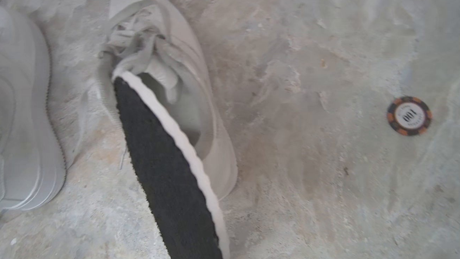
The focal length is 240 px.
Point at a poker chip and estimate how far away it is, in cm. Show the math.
Location: (410, 116)
Opposite edges: (398, 132), (420, 100)
Size in the image = √((420 − 398)² + (132 − 100)²) = 39 px
Actual size ≈ 4.1 cm
Depth = focal length × actual size ÷ size in the image = 240 × 4.1 ÷ 39 = 25.2 cm
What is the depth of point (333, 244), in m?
0.242
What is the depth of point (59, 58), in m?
0.367
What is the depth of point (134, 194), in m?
0.294
